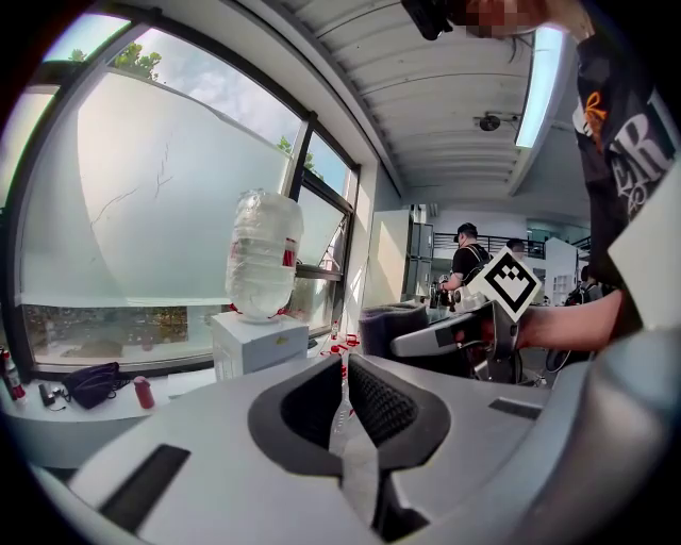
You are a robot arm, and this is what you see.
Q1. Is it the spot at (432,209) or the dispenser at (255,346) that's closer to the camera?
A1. The dispenser at (255,346).

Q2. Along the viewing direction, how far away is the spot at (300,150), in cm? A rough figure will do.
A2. 113 centimeters.

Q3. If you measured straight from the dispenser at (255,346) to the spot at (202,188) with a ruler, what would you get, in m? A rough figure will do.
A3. 0.95 meters.

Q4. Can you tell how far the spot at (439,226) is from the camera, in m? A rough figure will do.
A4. 5.30 meters.

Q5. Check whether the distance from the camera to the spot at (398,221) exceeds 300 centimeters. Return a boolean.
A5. False

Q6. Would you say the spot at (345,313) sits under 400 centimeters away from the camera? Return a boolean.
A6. True

